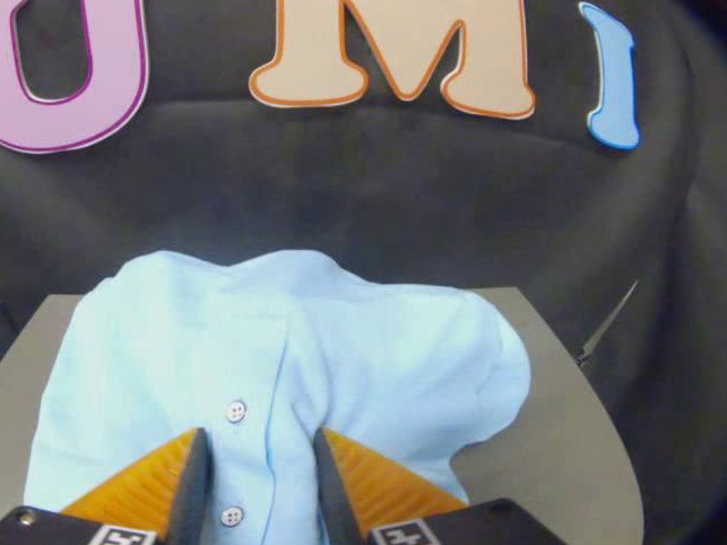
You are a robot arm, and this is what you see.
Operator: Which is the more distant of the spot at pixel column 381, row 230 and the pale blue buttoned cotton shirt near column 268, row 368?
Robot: The spot at pixel column 381, row 230.
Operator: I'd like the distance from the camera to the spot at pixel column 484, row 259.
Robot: About 48.3 cm.
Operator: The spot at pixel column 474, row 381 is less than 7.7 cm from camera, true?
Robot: No.
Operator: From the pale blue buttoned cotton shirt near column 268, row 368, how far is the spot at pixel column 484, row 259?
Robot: About 40.5 cm.
